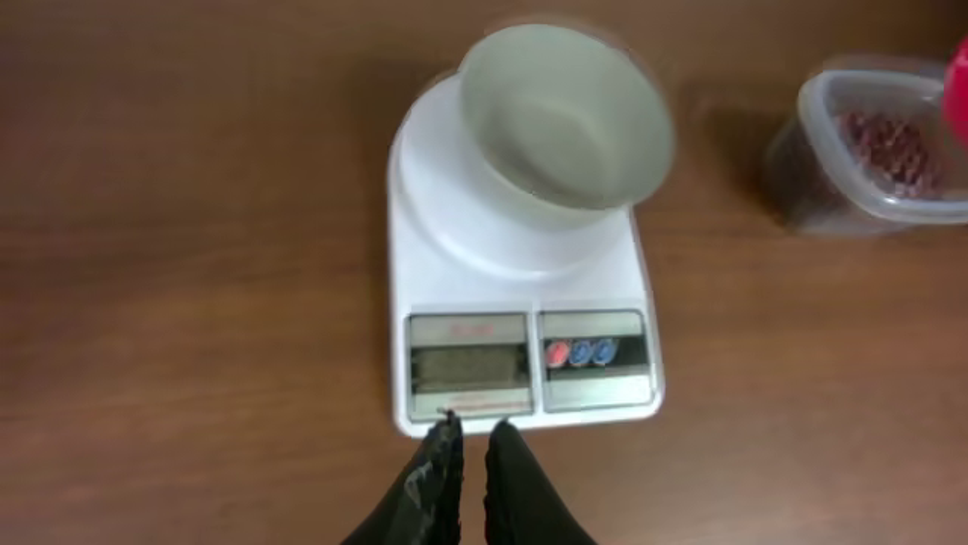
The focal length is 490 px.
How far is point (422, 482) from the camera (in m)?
0.068
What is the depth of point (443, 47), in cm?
36.8
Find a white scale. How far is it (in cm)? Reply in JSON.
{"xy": [522, 311], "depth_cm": 27.6}
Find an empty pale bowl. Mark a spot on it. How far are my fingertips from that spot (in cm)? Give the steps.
Where the fingertips would meet: pixel (479, 447), depth ≈ 9.5 cm
Empty pale bowl: pixel (564, 114), depth ≈ 31.0 cm
Forward = object depth - fingertip depth = 31.0 - 9.5 = 21.5 cm
Right of the fingertips ≈ 5.2 cm
Down from the fingertips ≈ -13.4 cm
Total distance = sqrt(forward^2 + right^2 + down^2) = sqrt(21.5^2 + 5.2^2 + (-13.4)^2) = 25.9 cm
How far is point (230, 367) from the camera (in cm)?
25.0
